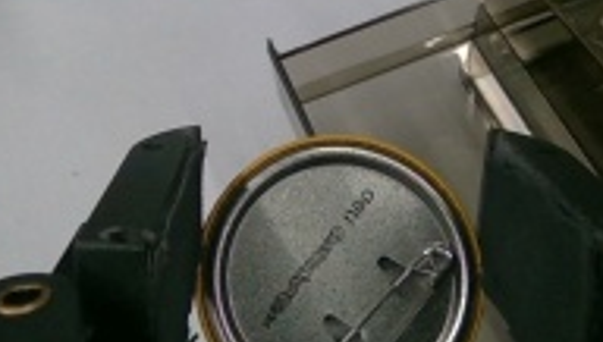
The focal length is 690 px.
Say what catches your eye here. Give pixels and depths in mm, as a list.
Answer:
- round pin badge (337, 283): 88 mm

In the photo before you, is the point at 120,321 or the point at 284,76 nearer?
the point at 120,321

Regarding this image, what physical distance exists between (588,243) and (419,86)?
0.634 feet

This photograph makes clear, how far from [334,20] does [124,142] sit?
0.10 metres

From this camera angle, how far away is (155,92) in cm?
26.3

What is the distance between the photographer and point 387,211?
90 millimetres

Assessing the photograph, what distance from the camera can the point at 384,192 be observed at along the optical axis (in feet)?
0.30

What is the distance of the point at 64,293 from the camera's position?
6.6cm

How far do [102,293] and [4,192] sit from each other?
19.6 cm

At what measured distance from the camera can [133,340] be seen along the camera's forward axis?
0.07 meters

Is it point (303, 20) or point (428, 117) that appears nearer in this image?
point (428, 117)

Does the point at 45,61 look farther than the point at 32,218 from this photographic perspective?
Yes

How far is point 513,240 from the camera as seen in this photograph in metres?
0.09

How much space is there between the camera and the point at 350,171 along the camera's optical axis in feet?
0.30

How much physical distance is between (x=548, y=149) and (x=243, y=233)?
1.67 inches

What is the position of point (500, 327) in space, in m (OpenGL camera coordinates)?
(0.061, -0.048, -0.216)

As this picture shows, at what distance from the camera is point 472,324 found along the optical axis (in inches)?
3.44

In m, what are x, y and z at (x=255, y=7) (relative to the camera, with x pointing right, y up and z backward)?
(-0.019, 0.068, -0.281)
